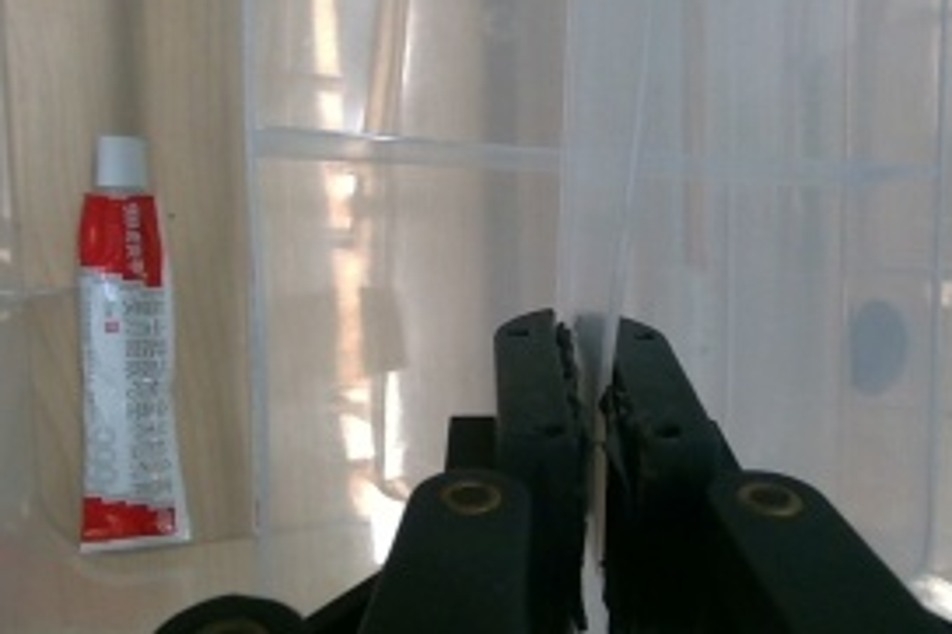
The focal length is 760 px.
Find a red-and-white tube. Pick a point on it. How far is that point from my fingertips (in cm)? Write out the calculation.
Where the fingertips would meet: pixel (565, 383), depth ≈ 11.2 cm
Red-and-white tube: pixel (131, 373), depth ≈ 22.5 cm
Forward = object depth - fingertip depth = 22.5 - 11.2 = 11.3 cm
Right of the fingertips ≈ -12.0 cm
Down from the fingertips ≈ 0.5 cm
Total distance = √(forward² + right² + down²) = √(11.3² + (-12.0)² + 0.5²) = 16.5 cm
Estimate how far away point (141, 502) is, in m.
0.231
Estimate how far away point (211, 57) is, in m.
0.231
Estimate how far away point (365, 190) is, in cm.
24.5
